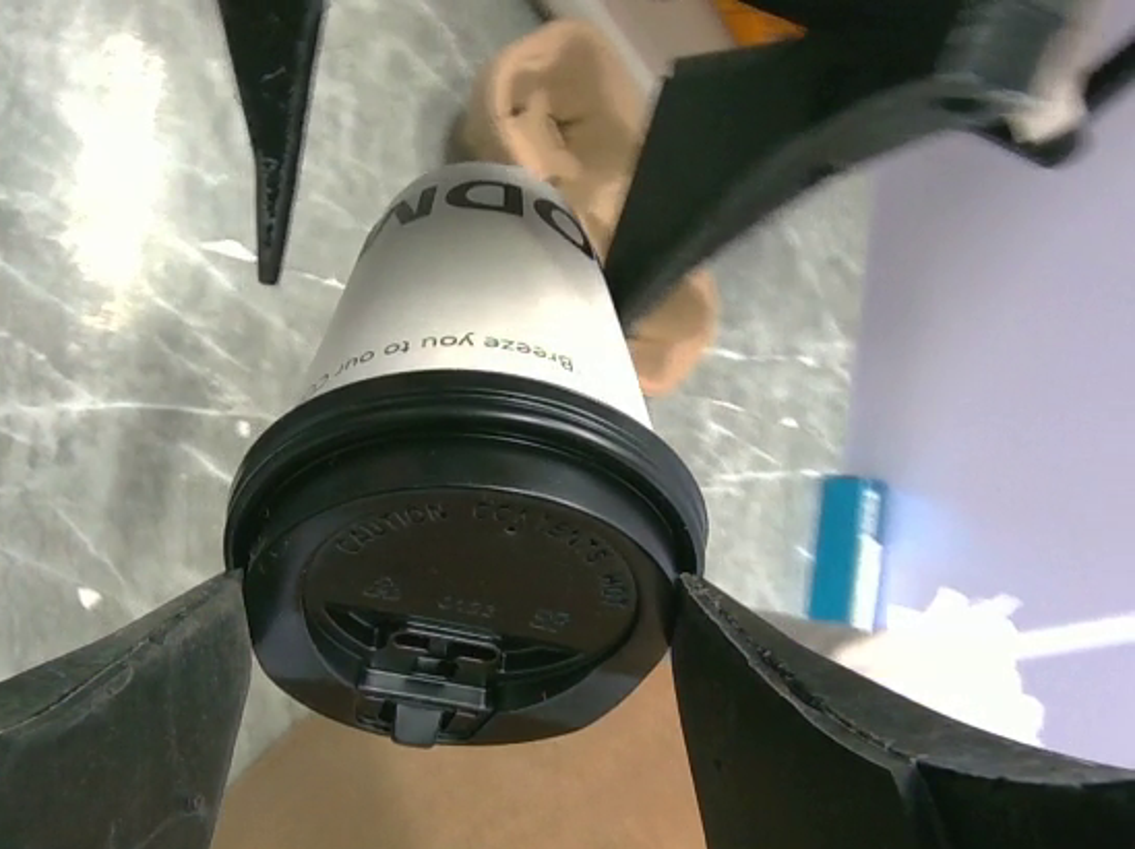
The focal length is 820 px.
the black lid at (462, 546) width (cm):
8.1
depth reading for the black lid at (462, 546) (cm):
12.7
